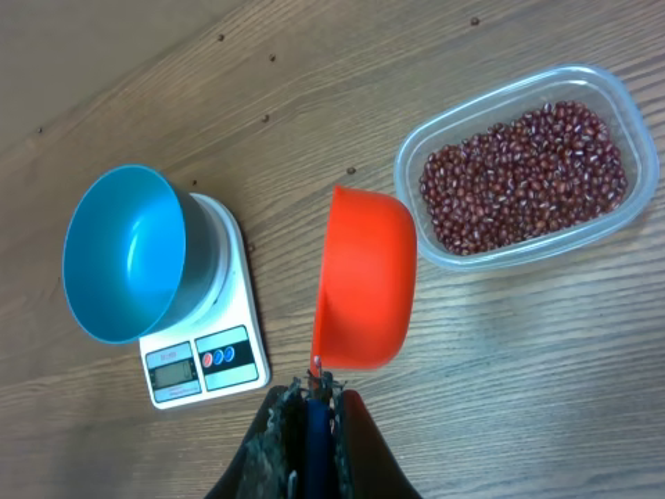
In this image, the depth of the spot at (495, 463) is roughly 34.7 cm.
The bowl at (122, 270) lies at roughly 48.7 cm from the camera.
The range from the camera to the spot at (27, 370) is 61.6 cm.
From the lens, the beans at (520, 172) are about 32.4 cm away.
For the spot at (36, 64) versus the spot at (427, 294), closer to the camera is the spot at (427, 294).
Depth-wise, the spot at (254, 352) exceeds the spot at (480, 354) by 7.3 cm.
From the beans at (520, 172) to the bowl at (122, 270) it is 40.6 cm.
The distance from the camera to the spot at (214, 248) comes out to 42.8 cm.
